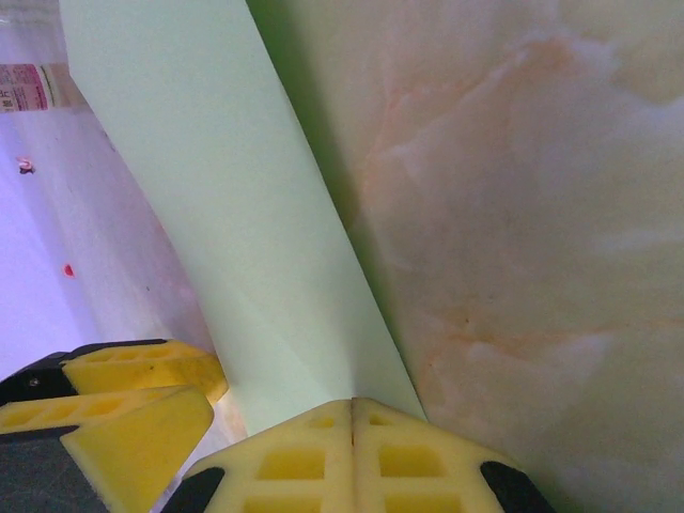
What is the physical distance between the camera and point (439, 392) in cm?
7.3

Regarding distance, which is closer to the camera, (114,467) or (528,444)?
(528,444)

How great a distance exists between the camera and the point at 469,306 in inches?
2.43

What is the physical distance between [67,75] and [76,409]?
7.19 inches

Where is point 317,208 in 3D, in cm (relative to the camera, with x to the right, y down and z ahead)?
(-0.5, -1.0, 8.2)

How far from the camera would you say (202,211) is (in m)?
0.13

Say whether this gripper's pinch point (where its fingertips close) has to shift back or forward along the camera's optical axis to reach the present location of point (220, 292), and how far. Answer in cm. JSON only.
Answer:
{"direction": "forward", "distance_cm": 4.7}

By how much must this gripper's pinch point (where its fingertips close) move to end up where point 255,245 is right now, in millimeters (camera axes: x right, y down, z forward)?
(-25, -40, 16)

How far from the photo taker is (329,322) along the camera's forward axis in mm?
93

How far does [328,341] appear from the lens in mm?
96

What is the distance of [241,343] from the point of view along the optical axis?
14.1 centimetres

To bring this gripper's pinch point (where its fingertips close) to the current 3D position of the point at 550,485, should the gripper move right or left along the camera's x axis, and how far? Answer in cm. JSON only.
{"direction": "right", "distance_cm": 2.8}

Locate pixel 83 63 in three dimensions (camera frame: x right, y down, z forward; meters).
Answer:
(-0.115, -0.085, 0.181)

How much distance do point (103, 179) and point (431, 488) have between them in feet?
0.78

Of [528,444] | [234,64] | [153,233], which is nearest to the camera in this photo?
[528,444]

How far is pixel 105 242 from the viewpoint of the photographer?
29.3cm

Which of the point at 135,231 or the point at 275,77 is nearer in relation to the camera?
the point at 275,77

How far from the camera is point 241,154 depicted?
0.325 feet

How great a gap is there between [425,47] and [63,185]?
0.41 metres

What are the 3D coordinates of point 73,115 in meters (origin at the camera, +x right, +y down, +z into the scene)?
(-0.159, -0.083, 0.241)

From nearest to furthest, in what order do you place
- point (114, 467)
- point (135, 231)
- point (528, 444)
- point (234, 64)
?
point (528, 444), point (234, 64), point (114, 467), point (135, 231)

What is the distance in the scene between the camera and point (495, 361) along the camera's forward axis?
0.06 m

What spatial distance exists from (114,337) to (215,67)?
42.2 cm

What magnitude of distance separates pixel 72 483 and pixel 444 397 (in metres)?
0.11

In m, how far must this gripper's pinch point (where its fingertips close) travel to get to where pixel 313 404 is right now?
0.02

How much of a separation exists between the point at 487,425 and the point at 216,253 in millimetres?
96

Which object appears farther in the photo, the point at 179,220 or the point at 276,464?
the point at 179,220
